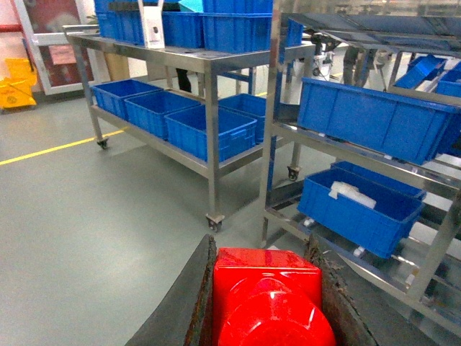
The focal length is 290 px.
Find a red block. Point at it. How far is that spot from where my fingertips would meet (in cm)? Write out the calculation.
Where the fingertips would meet: at (260, 245), depth ~ 10.1 cm
Red block: at (268, 298), depth ~ 7.3 cm
Ahead = object depth - fingertip depth = 7.3 - 10.1 = -2.8 cm
Right of the fingertips ~ 0.0 cm
Down from the fingertips ~ 0.7 cm
Distance = sqrt(ahead**2 + right**2 + down**2) = sqrt((-2.8)**2 + 0.0**2 + 0.7**2) = 2.9 cm
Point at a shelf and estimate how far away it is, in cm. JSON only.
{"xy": [271, 120], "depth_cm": 112.0}
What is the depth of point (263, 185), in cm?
128.3
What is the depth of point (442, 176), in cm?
78.9
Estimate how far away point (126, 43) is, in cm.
168.8
